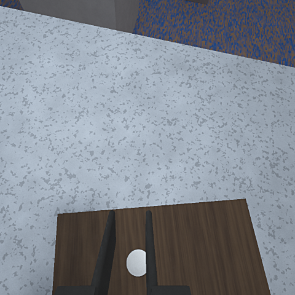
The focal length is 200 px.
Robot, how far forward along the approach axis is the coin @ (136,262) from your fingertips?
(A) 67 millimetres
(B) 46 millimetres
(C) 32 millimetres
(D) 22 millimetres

A

